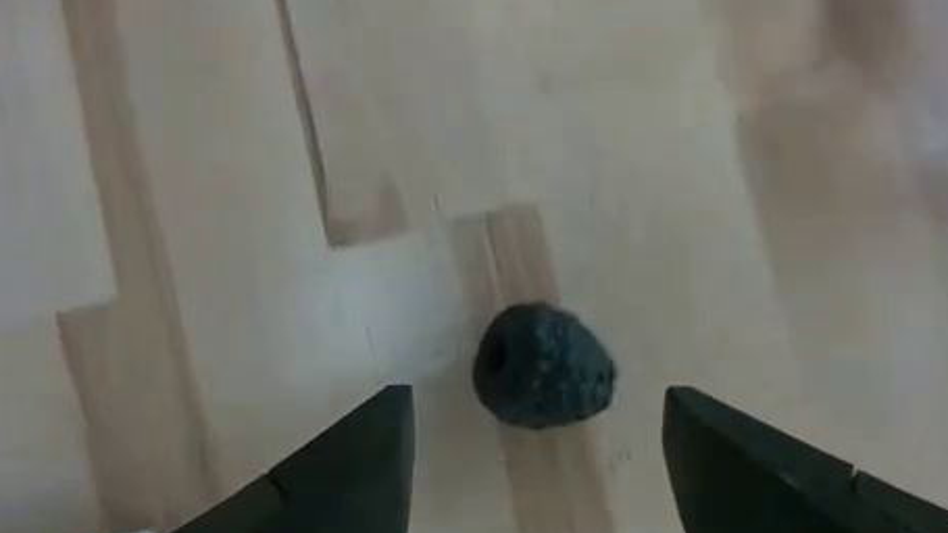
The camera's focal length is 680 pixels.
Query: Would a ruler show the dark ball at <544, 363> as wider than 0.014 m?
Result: Yep
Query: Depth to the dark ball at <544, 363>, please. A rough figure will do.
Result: 12 cm
